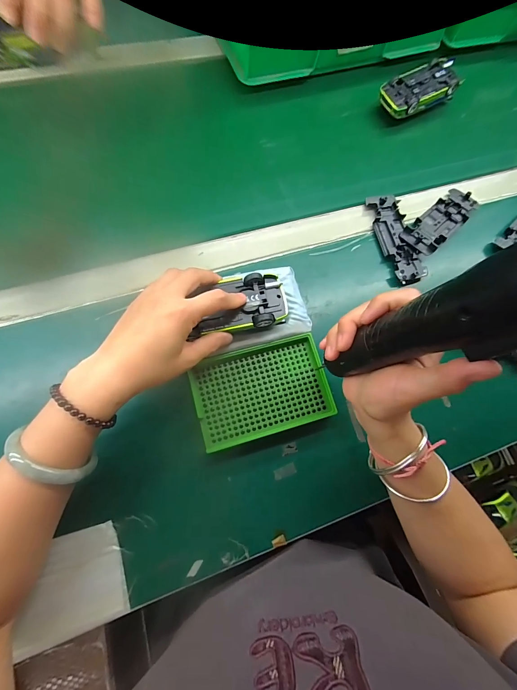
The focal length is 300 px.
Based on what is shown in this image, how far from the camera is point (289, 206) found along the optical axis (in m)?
0.40

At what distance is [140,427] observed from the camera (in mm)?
307

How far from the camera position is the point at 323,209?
40.0 cm

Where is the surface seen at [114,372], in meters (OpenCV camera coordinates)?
(-0.108, 0.020, 0.222)

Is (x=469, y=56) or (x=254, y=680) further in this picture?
(x=469, y=56)

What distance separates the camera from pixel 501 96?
2.029 feet

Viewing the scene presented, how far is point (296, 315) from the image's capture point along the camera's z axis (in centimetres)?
32.3

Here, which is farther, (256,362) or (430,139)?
(430,139)

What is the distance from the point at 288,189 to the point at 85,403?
363 mm

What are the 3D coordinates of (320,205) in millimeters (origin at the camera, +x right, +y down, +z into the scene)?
(84, -189, 402)

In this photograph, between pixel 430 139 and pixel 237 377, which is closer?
pixel 237 377

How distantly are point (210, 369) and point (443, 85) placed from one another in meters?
0.54

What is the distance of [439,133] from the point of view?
1.452 ft

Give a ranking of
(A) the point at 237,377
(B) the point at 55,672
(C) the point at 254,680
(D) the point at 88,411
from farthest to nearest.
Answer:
1. (B) the point at 55,672
2. (A) the point at 237,377
3. (D) the point at 88,411
4. (C) the point at 254,680

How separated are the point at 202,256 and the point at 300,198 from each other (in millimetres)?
164

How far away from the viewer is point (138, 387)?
0.23m

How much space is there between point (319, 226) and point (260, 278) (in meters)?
0.14

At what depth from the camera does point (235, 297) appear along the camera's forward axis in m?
0.28

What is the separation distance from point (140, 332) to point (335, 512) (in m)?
0.26

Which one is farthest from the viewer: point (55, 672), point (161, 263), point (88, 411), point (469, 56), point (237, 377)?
point (469, 56)

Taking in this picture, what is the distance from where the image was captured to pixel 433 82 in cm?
43.5

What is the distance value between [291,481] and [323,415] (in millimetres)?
76

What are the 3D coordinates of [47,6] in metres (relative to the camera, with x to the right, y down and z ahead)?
(-0.209, -0.335, 0.294)
